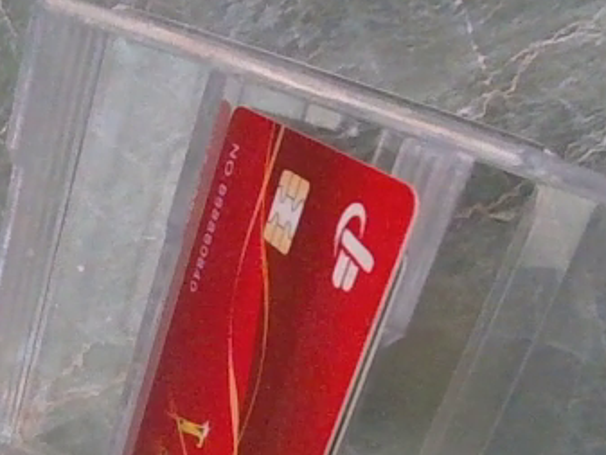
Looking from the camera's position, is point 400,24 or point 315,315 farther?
point 400,24

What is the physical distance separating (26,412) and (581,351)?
0.419 feet

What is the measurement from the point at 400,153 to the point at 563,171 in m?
0.030

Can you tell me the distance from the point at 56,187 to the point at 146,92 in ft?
0.102

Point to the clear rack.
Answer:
[601, 340]

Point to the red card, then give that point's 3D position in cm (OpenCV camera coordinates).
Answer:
(277, 340), at (-0.3, 1.6, 9.6)

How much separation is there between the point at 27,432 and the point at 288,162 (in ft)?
0.368

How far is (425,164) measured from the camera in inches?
5.31

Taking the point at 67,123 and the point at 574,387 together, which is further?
the point at 67,123

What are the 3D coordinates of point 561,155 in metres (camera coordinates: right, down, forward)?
(0.046, -0.013, 0.128)

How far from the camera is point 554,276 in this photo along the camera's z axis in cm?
13.0

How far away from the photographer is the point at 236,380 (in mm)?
102

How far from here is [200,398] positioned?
0.357 ft

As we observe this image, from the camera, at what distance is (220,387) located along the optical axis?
10.5 cm

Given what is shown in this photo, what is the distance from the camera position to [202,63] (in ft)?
0.478

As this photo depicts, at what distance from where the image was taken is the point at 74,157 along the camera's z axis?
15.6 cm

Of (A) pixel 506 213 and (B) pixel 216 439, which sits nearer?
(B) pixel 216 439

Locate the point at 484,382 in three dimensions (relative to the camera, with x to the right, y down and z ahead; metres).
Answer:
(0.035, 0.030, 0.135)

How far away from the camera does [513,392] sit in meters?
0.133
